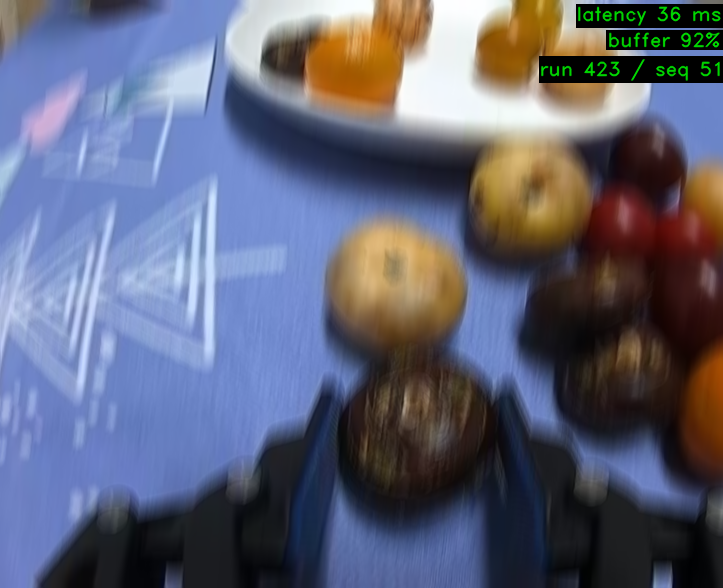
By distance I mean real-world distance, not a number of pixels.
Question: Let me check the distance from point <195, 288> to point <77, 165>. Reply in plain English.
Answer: ~13.5 cm

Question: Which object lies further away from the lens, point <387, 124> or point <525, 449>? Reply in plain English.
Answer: Point <387, 124>, it's more distant.

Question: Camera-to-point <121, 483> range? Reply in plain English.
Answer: It's roughly 12.2 cm from the lens.

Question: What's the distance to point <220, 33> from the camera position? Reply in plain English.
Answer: 30.2 cm or so.

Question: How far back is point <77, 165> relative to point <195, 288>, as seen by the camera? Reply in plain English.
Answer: About 5.2 cm.

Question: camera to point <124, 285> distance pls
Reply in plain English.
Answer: I'd estimate 16.6 cm.

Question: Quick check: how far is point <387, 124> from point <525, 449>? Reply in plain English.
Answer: Best guess: 12.5 cm.

